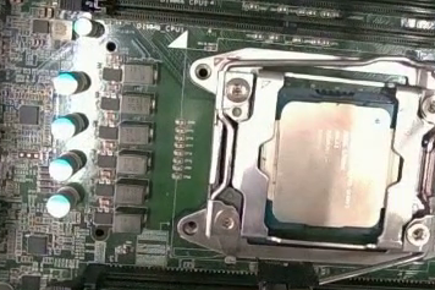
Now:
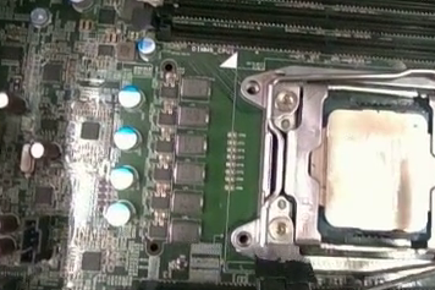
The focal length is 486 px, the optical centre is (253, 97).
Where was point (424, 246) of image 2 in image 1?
[374, 241]
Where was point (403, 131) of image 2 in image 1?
[364, 126]
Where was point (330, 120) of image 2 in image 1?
[284, 112]
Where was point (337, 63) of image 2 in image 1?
[299, 44]
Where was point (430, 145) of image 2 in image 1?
[392, 140]
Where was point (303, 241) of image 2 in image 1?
[250, 233]
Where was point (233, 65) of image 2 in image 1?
[183, 45]
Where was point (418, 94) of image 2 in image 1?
[385, 84]
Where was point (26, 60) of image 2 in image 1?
out of view
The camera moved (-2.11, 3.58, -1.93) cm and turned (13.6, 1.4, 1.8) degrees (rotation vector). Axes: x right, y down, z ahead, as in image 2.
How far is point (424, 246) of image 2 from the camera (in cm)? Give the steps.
In image 1: (374, 241)
Lens distortion: small
Without the rotation = (374, 241) rotated by (-13.6, -1.4, -1.8) degrees = (380, 373)
Disparity in y = 373 - 246 = 127 px
Pixels from centre = 373 - 97 = 276 px
Depth = (focal length * move down - pixels from centre * move ahead) / disparity = (486 * 3.58 - 276 * (-1.93)) / 127 = (1739.88 - (-532.68)) / 127 = 2272.56 / 127 = 17.9 cm
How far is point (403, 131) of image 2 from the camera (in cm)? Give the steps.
In image 1: (364, 126)
Lens distortion: small
Without the rotation = (364, 126) rotated by (-13.6, -1.4, -1.8) degrees = (359, 242)
Disparity in y = 242 - 131 = 111 px
Pixels from centre = 242 - 97 = 145 px
Depth = (focal length * move down - pixels from centre * move ahead) / disparity = (486 * 3.58 - 145 * (-1.93)) / 111 = (1739.88 - (-279.85)) / 111 = 2019.73 / 111 = 18.2 cm
